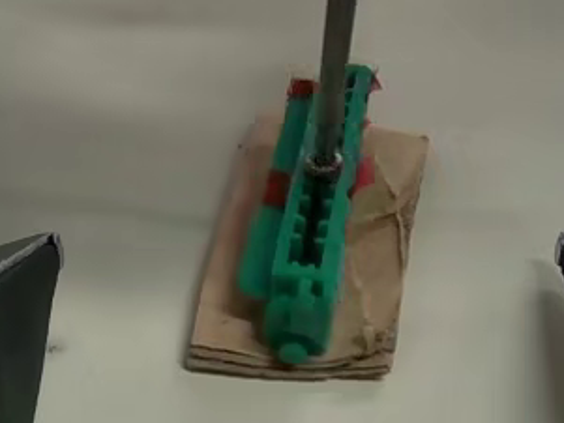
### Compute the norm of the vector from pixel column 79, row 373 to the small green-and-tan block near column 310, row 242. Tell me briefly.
Around 1.4 inches.

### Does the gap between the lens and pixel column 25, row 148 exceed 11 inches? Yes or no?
no

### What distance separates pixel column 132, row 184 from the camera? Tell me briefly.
Approximately 4.8 inches.

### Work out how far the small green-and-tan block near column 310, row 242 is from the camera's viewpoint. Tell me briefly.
Roughly 3.9 inches.

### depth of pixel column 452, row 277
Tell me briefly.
About 4.3 inches from the camera.

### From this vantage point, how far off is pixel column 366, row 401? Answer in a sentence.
It's 3.8 inches away.

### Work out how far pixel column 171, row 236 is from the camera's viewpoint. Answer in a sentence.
It's 4.5 inches away.

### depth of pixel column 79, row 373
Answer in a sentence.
It's 3.9 inches away.

